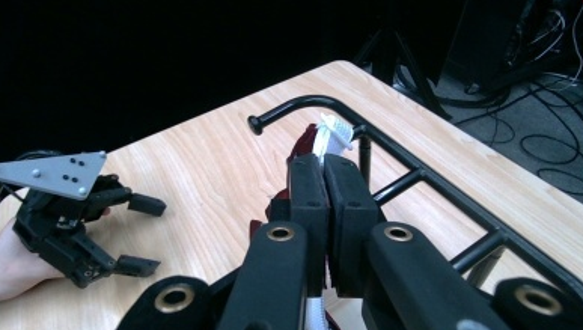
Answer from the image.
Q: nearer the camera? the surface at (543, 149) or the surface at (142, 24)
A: the surface at (142, 24)
